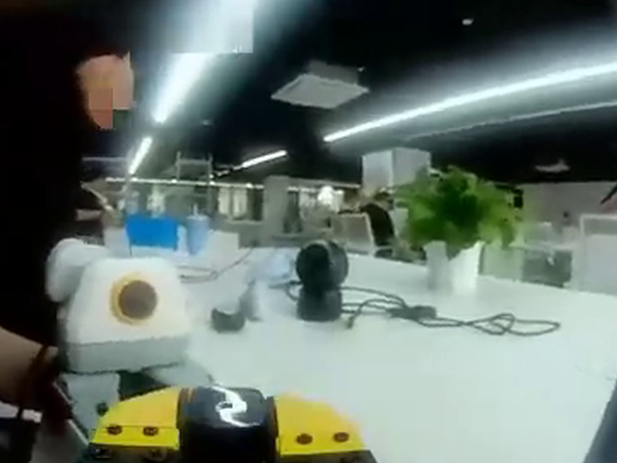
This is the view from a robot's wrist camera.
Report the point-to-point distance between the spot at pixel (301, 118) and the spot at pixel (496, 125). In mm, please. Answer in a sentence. It comes to 2694 mm.
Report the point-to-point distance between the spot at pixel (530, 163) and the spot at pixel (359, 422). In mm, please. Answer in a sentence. It comes to 5178 mm.
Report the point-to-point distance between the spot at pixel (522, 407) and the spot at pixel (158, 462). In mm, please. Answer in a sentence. It comes to 367 mm.
